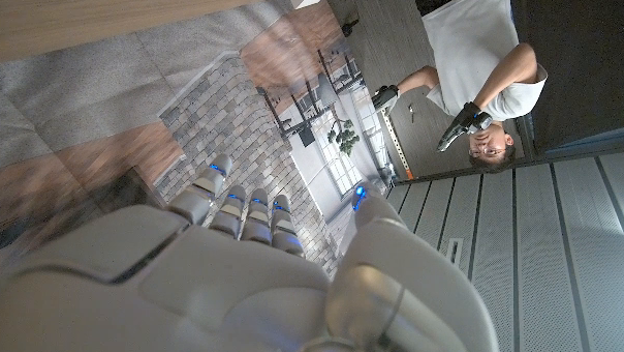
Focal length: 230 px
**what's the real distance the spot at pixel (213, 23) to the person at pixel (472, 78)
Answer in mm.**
1088 mm

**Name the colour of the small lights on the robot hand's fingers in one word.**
Blue

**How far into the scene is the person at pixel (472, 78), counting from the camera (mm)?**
1077 mm

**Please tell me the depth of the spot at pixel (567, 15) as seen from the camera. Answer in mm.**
1228 mm

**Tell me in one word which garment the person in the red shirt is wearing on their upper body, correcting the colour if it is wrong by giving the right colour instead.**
White

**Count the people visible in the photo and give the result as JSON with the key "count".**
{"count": 1}

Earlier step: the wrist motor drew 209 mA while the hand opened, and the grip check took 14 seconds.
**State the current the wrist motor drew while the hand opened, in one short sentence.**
The wrist motor drew 209 mA.

